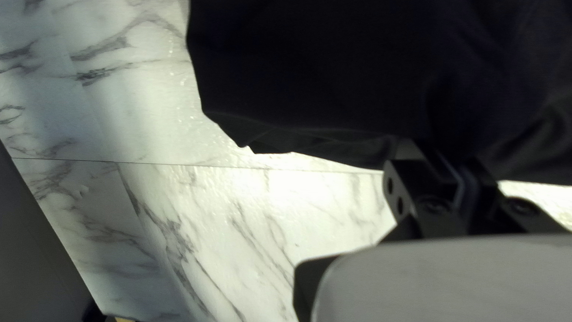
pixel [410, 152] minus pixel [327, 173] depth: -8.0 inches
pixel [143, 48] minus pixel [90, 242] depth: -7.4 inches
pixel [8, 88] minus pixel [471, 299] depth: 12.7 inches
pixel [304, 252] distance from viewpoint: 16.2 inches
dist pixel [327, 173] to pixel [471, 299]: 11.0 inches
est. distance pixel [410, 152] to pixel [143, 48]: 10.4 inches
